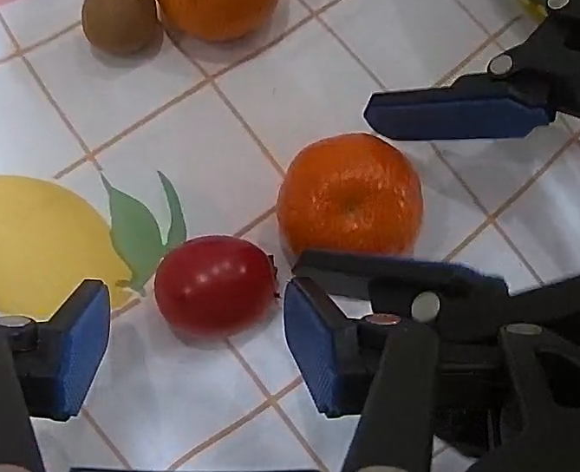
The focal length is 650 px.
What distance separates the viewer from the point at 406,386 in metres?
0.09

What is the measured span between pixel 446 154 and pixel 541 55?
6.3 cm

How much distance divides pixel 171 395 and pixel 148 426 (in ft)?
0.04

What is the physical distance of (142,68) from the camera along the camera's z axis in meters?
0.21

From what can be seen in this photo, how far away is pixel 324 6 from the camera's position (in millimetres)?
229

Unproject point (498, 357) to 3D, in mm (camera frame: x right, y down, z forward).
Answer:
(33, 20, 98)

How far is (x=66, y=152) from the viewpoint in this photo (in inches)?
7.91

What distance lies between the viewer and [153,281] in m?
0.19

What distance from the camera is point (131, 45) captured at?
0.21 metres

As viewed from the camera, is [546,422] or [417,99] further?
[417,99]

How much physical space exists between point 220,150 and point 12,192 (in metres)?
0.07

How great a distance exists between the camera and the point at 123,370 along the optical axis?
0.18 m

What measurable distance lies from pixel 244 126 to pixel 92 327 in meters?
0.11

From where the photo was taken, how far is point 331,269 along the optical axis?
0.17 metres

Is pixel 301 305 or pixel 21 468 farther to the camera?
pixel 301 305

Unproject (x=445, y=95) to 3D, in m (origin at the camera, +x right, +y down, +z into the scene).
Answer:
(0.045, -0.038, 0.177)

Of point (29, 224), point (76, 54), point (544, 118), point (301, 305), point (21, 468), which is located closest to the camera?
point (21, 468)

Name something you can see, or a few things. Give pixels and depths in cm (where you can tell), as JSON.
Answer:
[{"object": "small red cherry tomato", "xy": [213, 285], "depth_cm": 17.5}, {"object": "thin pink-and-white checked cloth", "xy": [363, 81]}]
